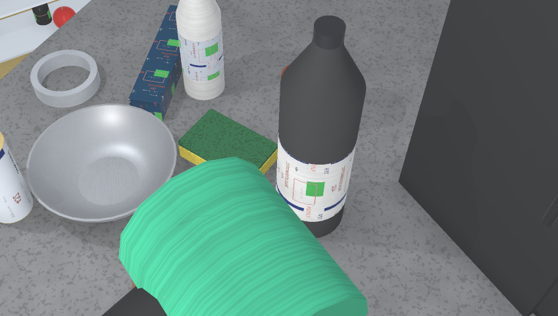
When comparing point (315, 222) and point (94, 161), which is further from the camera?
point (94, 161)

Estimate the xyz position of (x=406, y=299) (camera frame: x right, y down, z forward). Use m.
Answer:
(0.151, 0.169, 0.791)

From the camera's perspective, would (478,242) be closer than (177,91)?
Yes

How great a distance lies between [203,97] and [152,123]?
0.355 ft

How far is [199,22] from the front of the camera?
86.3cm

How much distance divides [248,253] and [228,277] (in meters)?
0.014

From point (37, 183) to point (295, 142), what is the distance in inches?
13.78

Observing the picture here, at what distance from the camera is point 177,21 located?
2.876ft

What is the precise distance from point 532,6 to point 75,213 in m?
0.573

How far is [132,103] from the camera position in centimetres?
93.0

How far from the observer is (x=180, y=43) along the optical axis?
908mm

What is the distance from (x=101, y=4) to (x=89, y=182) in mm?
364

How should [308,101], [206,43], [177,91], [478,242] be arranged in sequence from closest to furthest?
[308,101] → [478,242] → [206,43] → [177,91]

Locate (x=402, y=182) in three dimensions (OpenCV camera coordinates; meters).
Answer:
(0.164, 0.033, 0.884)

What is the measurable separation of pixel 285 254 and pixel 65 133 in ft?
2.194

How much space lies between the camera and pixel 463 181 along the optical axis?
2.506ft

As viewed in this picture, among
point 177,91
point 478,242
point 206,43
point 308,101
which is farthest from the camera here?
point 177,91

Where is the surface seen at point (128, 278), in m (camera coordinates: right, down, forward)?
(-0.180, 0.144, 0.799)

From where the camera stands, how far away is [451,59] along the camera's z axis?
0.689 metres

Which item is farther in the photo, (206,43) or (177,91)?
(177,91)

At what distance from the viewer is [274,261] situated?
0.285m

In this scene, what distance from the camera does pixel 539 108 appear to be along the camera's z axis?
612 millimetres

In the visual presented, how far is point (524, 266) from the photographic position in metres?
0.734
